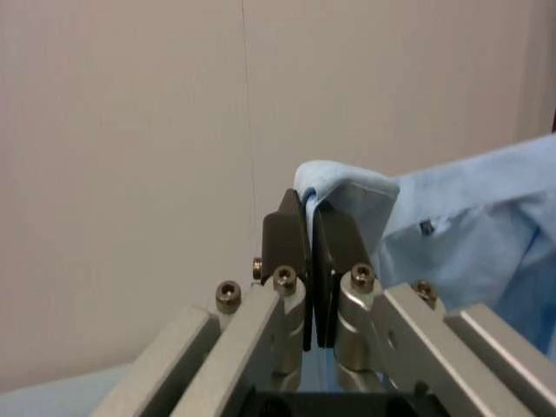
* **range to the surface at (318, 75) (inches):** 23.8
* **the surface at (113, 301) camera depth (inches):** 22.7
* **the surface at (40, 142) distance from viewpoint (inches):** 20.0
